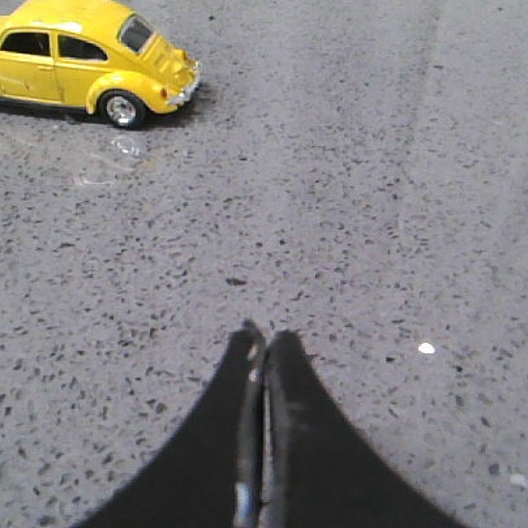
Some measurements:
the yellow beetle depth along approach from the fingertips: 15 cm
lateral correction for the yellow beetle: Left
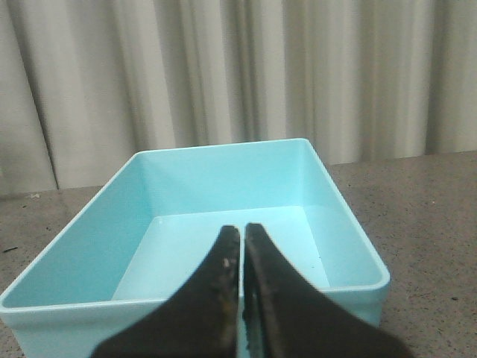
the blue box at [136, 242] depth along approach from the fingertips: 30 cm
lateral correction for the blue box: Left
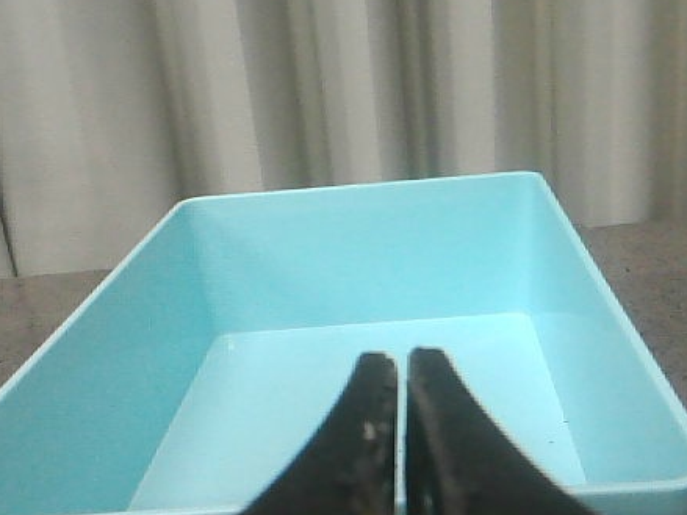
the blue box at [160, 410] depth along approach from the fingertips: 26 cm
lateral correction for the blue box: Left
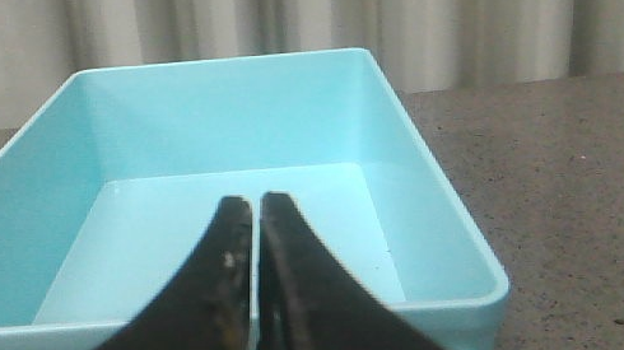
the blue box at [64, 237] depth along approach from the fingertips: 28 cm
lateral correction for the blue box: Left
